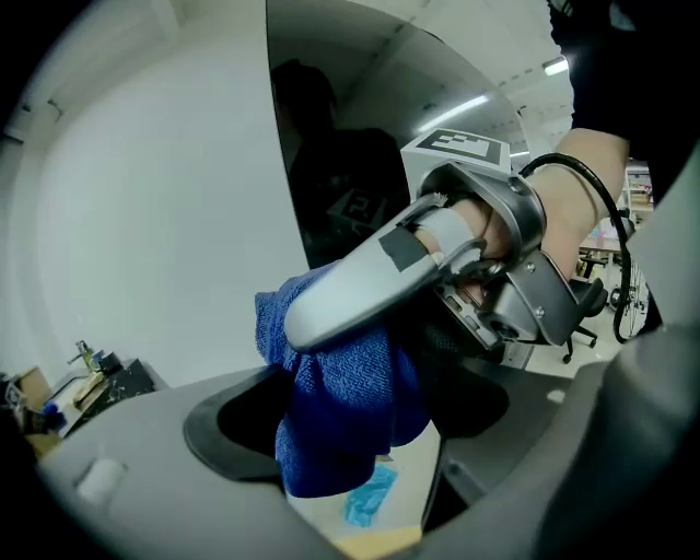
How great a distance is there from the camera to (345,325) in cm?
7.4

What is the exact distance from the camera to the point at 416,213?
90mm

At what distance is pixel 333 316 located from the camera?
3.02 inches
